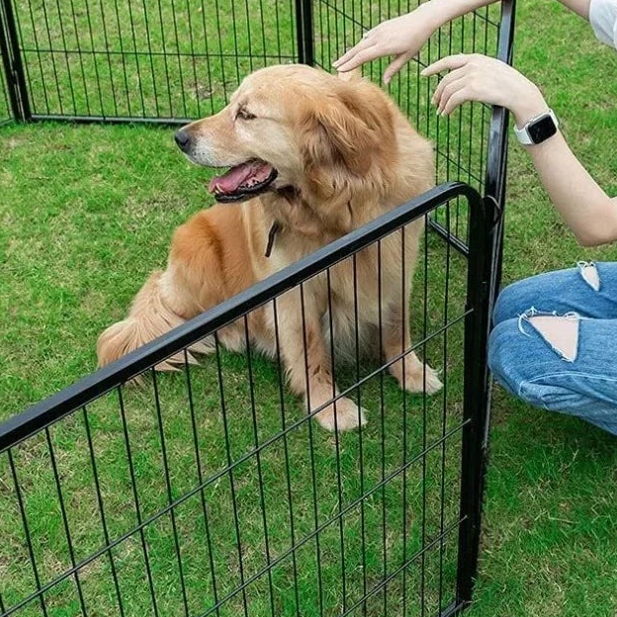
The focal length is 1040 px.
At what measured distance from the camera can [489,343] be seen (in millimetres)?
3123

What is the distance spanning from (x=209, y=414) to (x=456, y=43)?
2.43 m

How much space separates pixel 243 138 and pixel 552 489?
144 cm

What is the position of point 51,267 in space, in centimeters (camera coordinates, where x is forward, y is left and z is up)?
(429, 105, 17)

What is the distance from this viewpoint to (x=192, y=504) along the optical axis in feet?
10.7

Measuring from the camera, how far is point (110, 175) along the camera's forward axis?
4.81 metres

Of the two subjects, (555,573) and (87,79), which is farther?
(87,79)

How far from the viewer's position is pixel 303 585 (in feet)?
9.74

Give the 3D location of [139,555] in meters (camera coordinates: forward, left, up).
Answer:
(3.12, 0.50, -0.73)

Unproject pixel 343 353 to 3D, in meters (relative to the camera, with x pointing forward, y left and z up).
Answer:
(3.80, -0.13, -0.16)

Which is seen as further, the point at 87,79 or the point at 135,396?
the point at 87,79

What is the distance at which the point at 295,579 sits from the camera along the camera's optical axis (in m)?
2.48

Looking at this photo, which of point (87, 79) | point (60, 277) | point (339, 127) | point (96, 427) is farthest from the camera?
point (87, 79)

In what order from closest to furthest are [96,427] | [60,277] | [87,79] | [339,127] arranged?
[339,127]
[96,427]
[60,277]
[87,79]

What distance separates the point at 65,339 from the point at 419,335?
1.33m

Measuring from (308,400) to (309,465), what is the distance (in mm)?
299

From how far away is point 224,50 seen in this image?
567 cm

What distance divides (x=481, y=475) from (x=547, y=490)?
563 millimetres

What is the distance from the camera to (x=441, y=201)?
6.85ft

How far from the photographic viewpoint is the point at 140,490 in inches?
131

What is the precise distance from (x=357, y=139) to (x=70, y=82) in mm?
2913

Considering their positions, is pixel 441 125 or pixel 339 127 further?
pixel 441 125

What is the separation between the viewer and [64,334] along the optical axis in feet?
12.9
